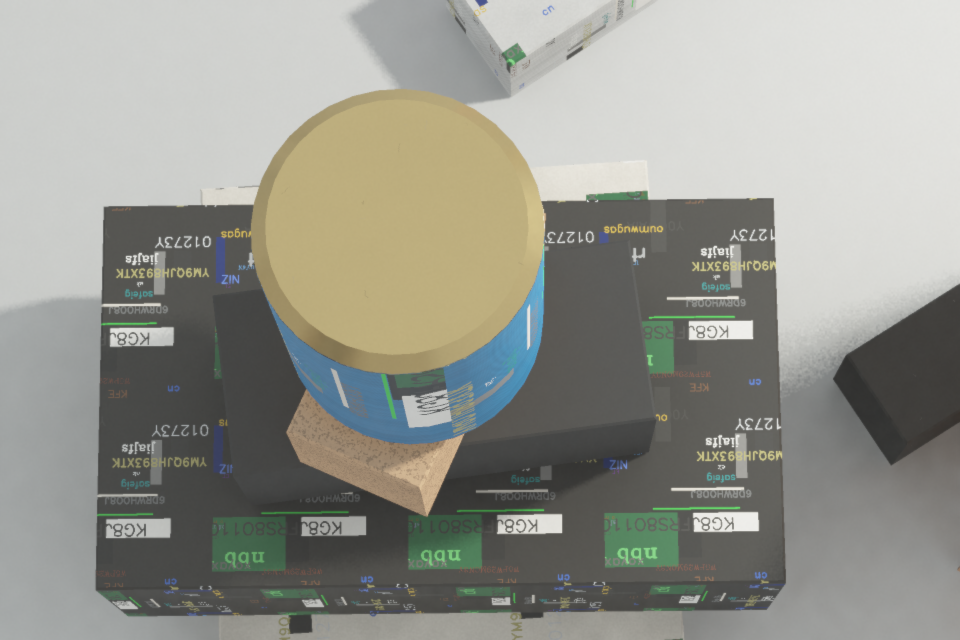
[request] Say which is more distant from the camera: pixel column 499, row 510 or the can at column 403, row 263.
[reply] pixel column 499, row 510
[request] Could you figure out which of pixel column 460, row 622 and pixel column 390, row 342 is farther away?
[reply] pixel column 460, row 622
[request] Along the viewing direction, how far away is pixel column 79, row 248? Give it in inches. Roughly is fine.
[reply] about 41 inches
[request] From the camera, how far is pixel column 284, row 603? Give it in inches. Roughly is fine.
[reply] about 37 inches
